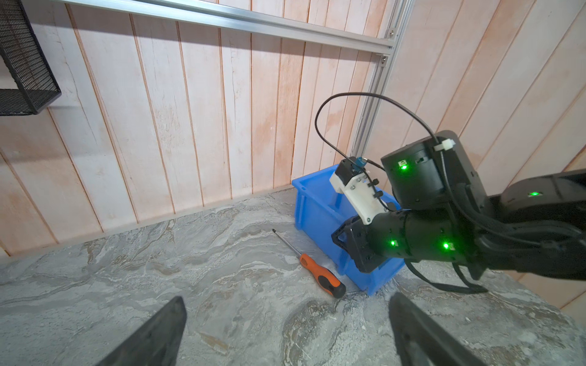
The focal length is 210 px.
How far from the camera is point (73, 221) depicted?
0.41m

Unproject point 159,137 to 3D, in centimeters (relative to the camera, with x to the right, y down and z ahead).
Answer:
(-26.9, -10.0, 42.9)

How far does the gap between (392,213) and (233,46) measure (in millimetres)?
428

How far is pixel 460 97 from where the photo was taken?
51.9cm

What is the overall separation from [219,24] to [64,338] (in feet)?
1.66

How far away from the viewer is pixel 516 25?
42.4 cm

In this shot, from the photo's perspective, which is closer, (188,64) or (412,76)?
(188,64)

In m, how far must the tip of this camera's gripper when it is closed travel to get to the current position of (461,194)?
0.19

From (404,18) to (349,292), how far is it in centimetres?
68.4

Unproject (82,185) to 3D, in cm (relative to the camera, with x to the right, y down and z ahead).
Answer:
(-39.7, -0.5, 39.6)

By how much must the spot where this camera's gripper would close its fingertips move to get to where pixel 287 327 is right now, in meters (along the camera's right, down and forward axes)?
(0.001, 0.153, 0.227)

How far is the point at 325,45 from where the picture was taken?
1.744 feet

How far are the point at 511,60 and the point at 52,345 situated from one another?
0.93 metres

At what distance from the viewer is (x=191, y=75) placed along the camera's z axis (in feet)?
1.35

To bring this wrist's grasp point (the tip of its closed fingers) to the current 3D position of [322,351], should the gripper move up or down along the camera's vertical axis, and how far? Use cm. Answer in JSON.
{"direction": "down", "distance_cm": 17.4}

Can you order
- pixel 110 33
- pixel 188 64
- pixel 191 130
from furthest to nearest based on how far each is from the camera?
pixel 191 130, pixel 188 64, pixel 110 33

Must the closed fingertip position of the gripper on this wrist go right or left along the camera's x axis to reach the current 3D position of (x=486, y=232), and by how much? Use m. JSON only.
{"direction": "right", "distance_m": 0.169}

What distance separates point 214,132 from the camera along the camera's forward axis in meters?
0.49

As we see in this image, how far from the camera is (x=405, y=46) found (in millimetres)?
592

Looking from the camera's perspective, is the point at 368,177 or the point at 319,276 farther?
the point at 319,276

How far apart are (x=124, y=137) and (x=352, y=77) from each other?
1.992ft

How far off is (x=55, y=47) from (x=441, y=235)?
0.56 m

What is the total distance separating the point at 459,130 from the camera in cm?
53.4

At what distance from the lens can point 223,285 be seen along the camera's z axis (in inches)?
14.28

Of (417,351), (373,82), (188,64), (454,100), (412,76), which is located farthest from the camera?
(373,82)

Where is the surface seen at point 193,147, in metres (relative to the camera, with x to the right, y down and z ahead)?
(-0.220, -0.087, 0.475)
